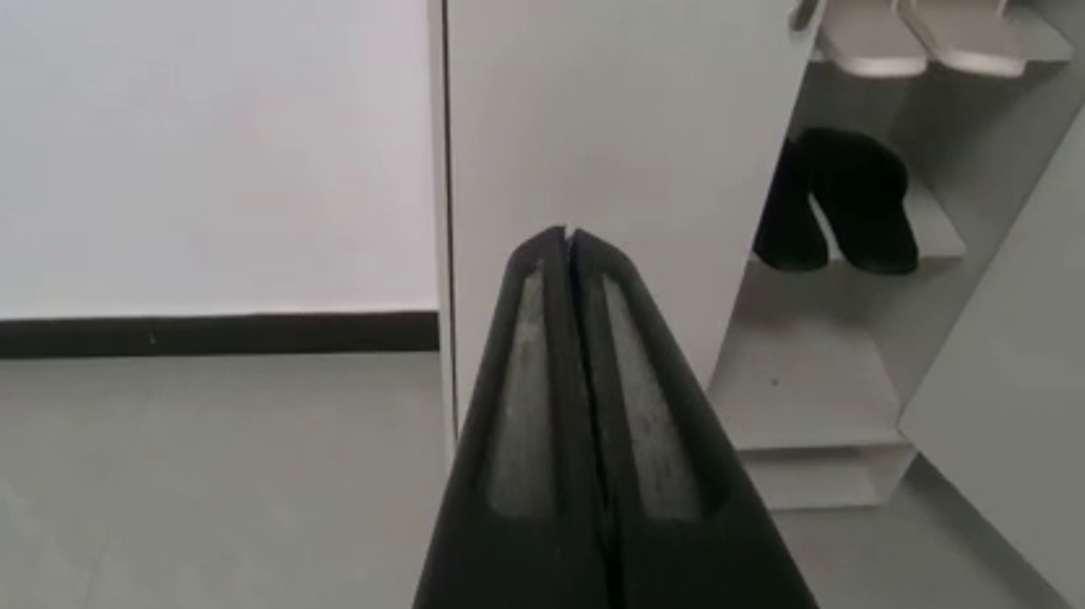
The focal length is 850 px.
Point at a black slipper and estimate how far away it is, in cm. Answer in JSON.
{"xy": [857, 170], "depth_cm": 95.6}
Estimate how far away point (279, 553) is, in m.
1.066
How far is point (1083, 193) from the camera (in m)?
0.731
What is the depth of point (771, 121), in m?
0.675
